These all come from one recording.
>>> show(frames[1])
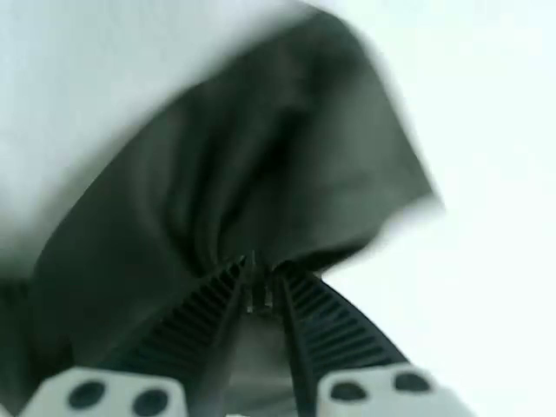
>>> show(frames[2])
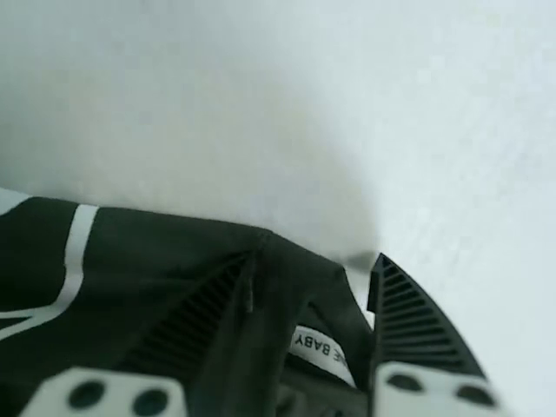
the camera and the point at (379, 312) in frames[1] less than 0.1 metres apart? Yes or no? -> No
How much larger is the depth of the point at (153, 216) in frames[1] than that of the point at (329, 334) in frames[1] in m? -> 0.095 metres
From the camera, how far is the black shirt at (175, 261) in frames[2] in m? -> 0.129 metres
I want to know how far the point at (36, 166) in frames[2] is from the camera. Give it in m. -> 0.121 metres
